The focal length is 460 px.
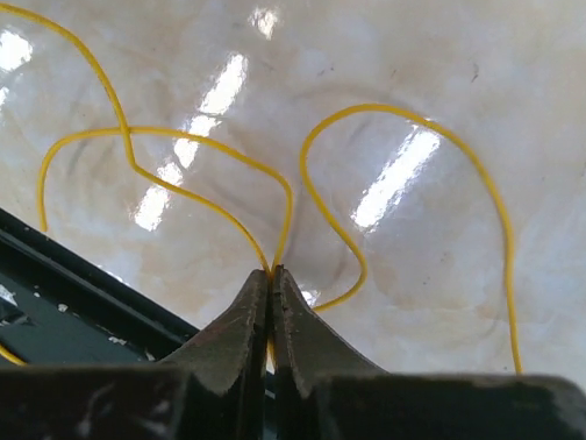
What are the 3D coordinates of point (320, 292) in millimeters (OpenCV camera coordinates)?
(10, 26, 163)

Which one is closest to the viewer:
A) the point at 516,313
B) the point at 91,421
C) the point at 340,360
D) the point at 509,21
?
the point at 91,421

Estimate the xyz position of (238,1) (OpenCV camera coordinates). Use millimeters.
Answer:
(-16, -64, 132)

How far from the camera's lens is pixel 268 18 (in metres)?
0.13

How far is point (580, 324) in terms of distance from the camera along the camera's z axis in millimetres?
167

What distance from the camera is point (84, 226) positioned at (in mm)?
155

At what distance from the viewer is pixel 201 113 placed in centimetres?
14.3

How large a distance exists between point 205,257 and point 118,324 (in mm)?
43

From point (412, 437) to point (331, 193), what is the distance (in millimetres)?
122

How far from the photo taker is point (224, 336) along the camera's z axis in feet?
0.29

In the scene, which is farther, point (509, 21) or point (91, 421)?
point (509, 21)

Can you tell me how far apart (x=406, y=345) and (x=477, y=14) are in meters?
0.11

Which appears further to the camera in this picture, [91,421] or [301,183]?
[301,183]

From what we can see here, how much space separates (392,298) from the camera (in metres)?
0.16

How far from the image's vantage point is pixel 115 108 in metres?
0.14

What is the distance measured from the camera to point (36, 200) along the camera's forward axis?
0.15m

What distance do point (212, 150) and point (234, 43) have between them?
33 mm

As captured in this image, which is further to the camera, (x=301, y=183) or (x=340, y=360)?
(x=301, y=183)

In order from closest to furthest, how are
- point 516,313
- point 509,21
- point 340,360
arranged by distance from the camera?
point 340,360 → point 509,21 → point 516,313

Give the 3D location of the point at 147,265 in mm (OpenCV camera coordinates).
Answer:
(-51, 16, 159)

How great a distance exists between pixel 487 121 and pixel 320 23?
0.198 ft

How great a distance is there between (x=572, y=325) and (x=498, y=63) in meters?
0.10

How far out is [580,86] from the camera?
0.460 ft
